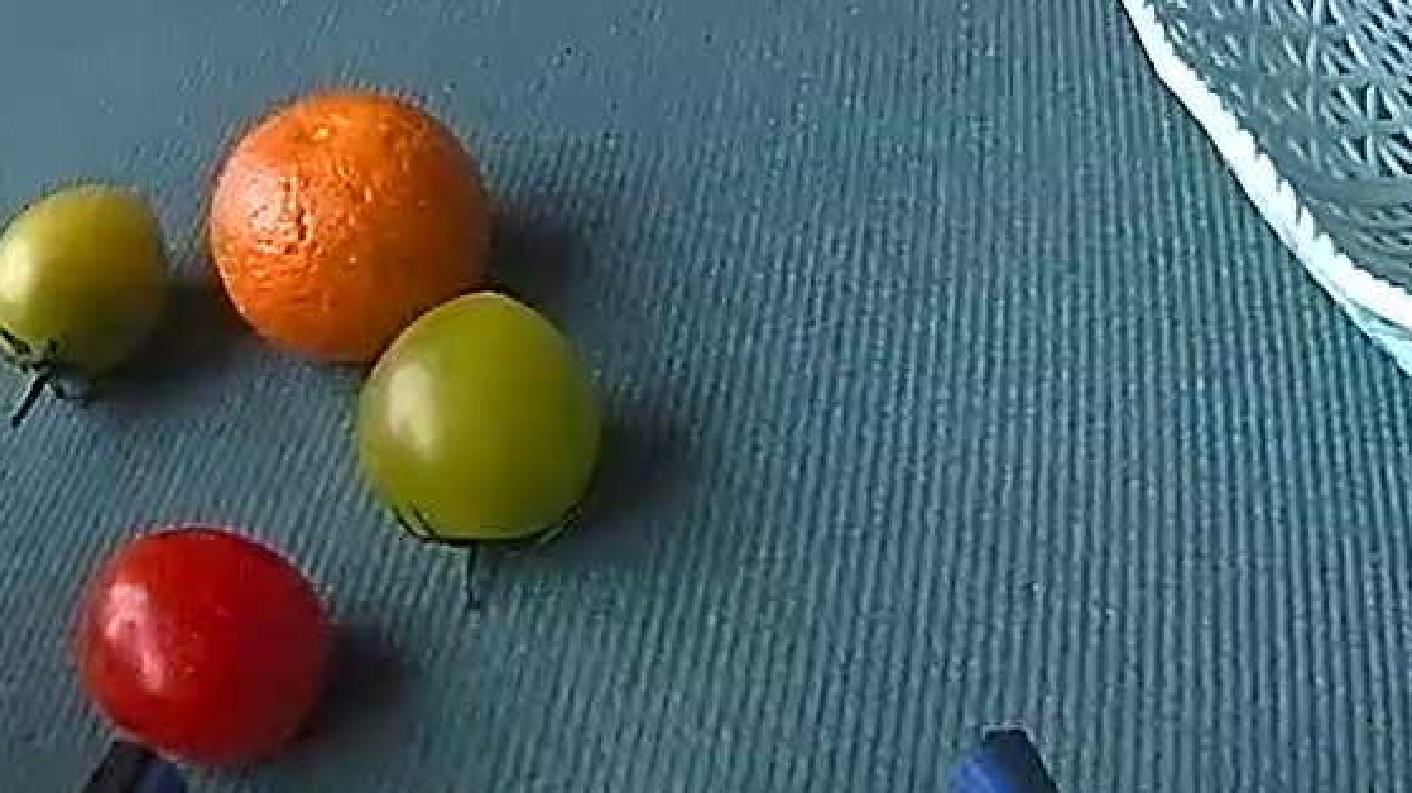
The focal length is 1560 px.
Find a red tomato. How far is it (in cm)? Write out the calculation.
Position in the image: (195, 635)
Endpoints: (87, 598), (319, 691)
Size in pixels = √((319 − 87)² + (691 − 598)²) = 250 px
Actual size ≈ 3.0 cm
Distance from the camera = focal length × actual size / size in pixels = 1560 × 3.0 / 250 = 18.7 cm
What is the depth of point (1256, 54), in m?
0.197
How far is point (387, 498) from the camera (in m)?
0.191
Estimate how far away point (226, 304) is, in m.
0.241
